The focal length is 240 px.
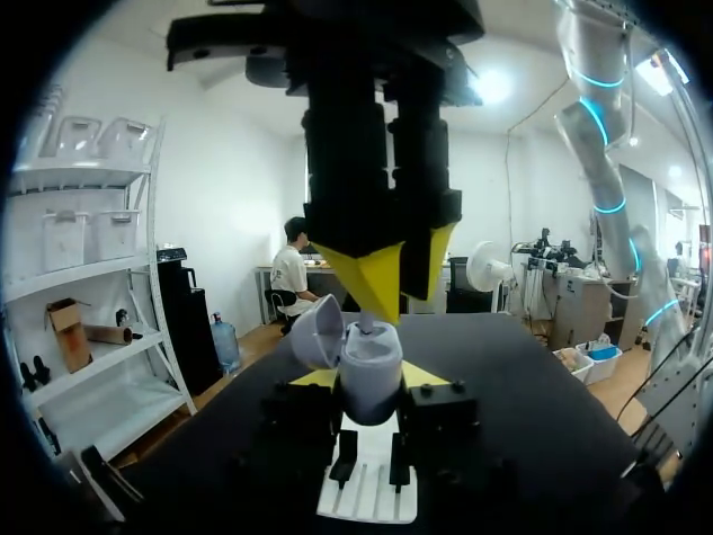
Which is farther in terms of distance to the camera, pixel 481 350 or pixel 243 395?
pixel 481 350

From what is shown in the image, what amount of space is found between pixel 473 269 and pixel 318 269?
1.472m

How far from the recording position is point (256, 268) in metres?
2.503

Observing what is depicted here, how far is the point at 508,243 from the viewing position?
253.1 cm

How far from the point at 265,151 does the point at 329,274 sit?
1717 mm

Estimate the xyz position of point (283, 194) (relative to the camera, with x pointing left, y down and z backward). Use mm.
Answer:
(978, -973, -2951)

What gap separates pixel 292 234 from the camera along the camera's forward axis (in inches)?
74.49

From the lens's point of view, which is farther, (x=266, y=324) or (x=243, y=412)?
(x=266, y=324)

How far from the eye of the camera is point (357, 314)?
2.609ft

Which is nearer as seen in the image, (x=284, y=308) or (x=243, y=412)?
(x=243, y=412)

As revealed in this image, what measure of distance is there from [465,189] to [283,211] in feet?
7.693

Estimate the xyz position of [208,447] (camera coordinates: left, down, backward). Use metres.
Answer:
(0.205, 0.240, -0.203)

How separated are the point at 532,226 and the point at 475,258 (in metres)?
1.897

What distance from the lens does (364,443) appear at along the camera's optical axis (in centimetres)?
23.9

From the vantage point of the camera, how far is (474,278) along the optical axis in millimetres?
1335

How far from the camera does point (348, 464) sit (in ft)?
0.627

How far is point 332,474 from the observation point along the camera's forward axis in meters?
0.170
